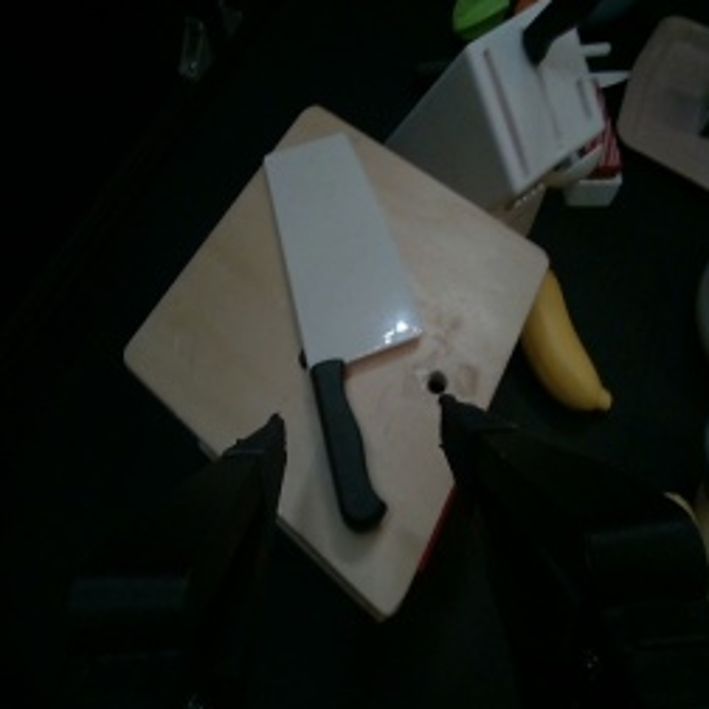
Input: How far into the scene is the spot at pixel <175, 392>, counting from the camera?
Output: 19.3 centimeters
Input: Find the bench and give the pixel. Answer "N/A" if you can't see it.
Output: N/A
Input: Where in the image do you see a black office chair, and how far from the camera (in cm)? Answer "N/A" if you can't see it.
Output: N/A
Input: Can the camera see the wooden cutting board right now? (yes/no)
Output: Yes
